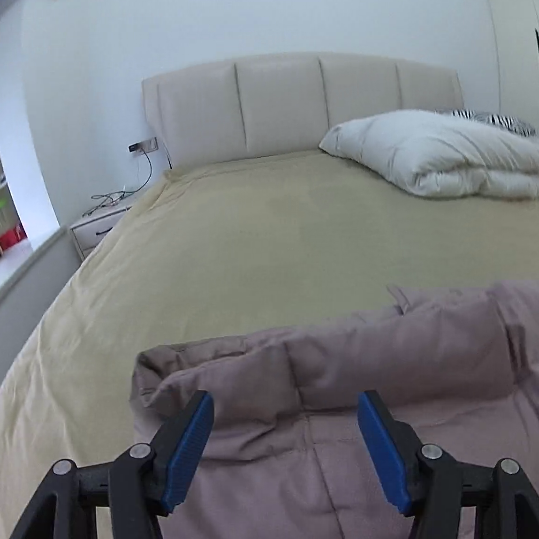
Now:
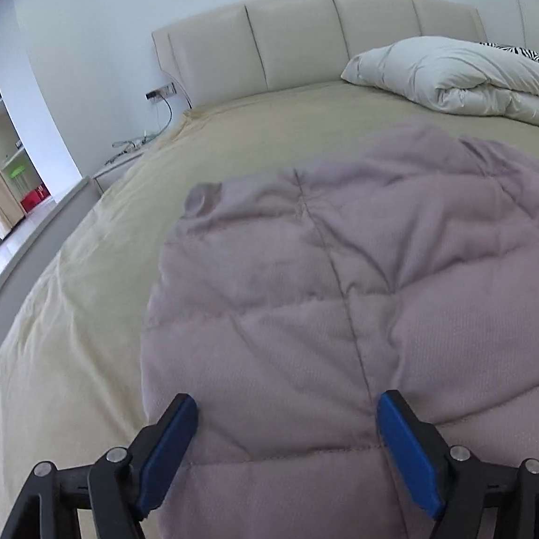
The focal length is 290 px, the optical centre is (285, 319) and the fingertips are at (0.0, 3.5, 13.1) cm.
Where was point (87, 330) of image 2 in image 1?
[79, 441]
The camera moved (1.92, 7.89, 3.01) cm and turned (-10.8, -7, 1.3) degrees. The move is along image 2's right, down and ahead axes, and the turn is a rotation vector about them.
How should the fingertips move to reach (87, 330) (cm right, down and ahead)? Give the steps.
Match in image 1: (79, 441)
Lens distortion: too large to triangulate
Depth ≈ 24.7 cm
Right of the camera ≈ -20.4 cm
Down from the camera ≈ 1.2 cm
Offset = (right, down, depth) − fingertips = (-20.4, 1.2, 24.7) − (0.0, 3.5, 13.1) = (-20.4, -2.3, 11.6) cm
If I closed now, would that point be between the fingertips? no
